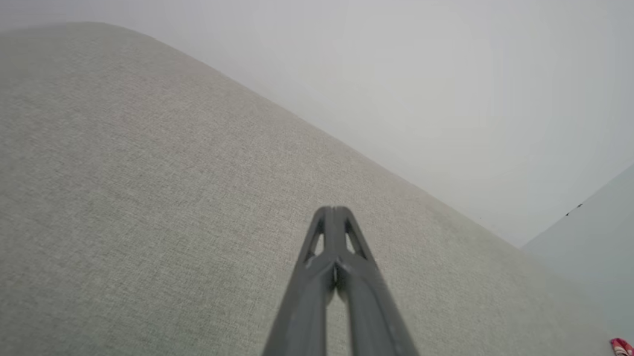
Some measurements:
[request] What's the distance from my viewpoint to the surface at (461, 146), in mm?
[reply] roughly 645 millimetres
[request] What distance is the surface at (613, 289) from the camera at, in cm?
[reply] roughly 82.5 centimetres
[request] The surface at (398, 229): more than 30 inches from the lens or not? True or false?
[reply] false
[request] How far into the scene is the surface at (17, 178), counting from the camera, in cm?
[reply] roughly 19.3 centimetres
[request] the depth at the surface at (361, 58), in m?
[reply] roughly 0.560 metres
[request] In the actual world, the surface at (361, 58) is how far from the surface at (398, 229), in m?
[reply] roughly 0.359 metres
